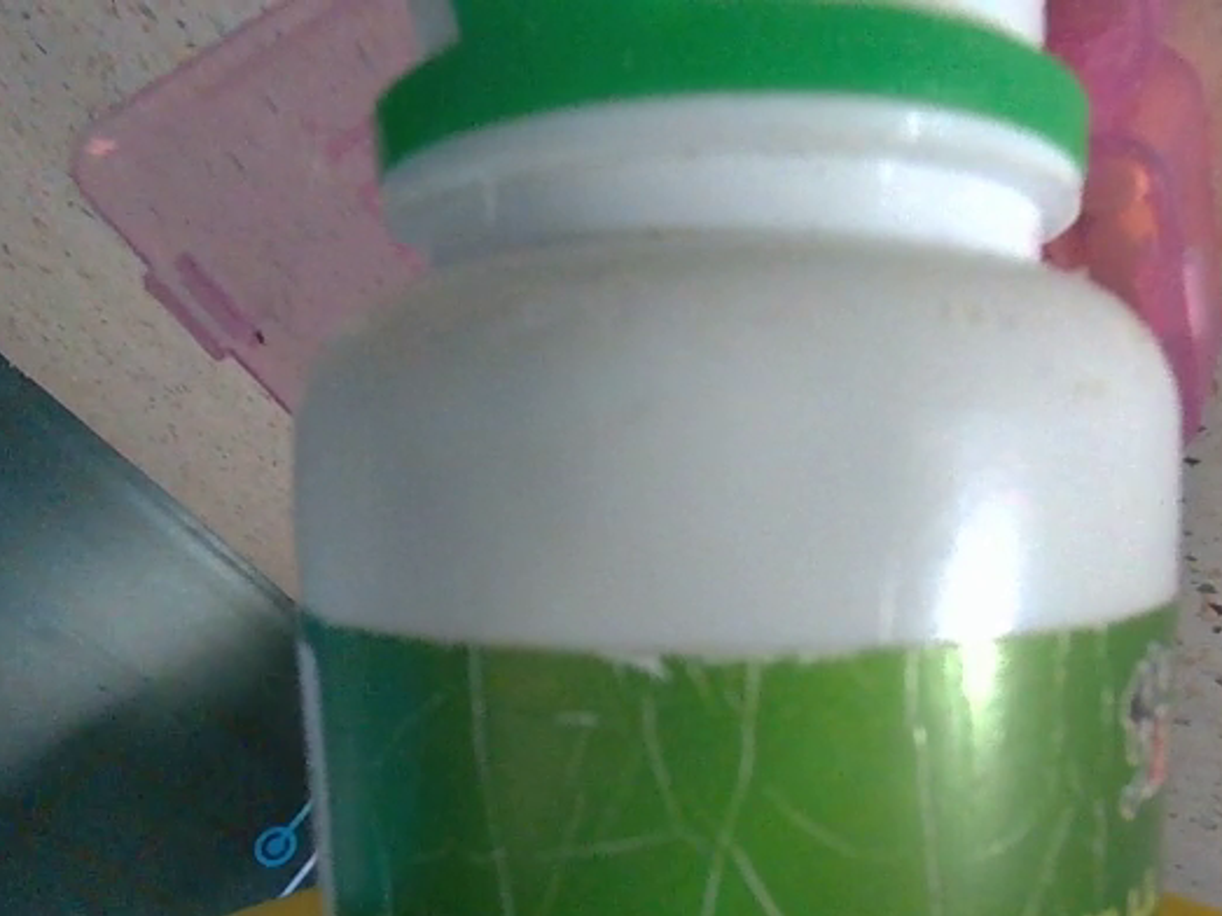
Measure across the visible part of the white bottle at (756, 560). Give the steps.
True size ≈ 4.9 cm
Edge pixels: (300, 560), (1178, 560)
Apparent size = 1178 - 300 = 878 px
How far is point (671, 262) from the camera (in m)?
0.041
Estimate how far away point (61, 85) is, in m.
0.164
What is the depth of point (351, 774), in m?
0.047
